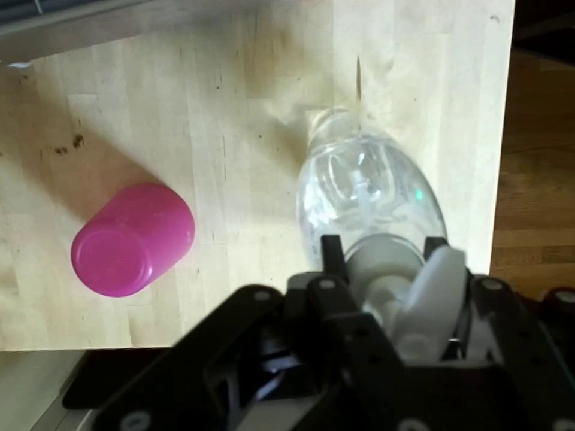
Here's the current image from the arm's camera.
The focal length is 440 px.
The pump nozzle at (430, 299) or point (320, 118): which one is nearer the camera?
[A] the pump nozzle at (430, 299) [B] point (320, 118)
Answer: [A]
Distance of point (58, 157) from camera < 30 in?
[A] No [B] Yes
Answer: [B]
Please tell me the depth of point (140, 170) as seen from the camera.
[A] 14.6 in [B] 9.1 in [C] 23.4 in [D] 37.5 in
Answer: [A]
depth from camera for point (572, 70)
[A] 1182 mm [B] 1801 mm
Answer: [A]
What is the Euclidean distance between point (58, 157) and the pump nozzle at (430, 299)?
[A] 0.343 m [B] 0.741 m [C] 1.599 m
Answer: [A]
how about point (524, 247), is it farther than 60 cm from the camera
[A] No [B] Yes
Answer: [B]
